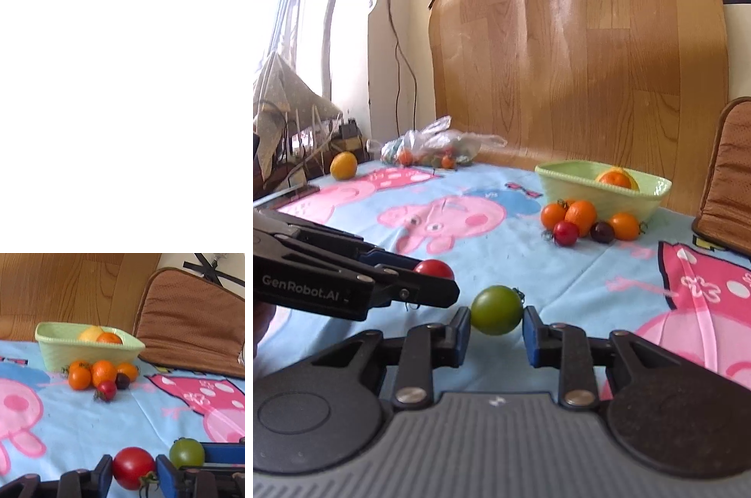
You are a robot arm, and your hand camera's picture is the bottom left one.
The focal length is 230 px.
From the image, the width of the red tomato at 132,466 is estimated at 3 cm.
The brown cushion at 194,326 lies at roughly 60 cm from the camera.
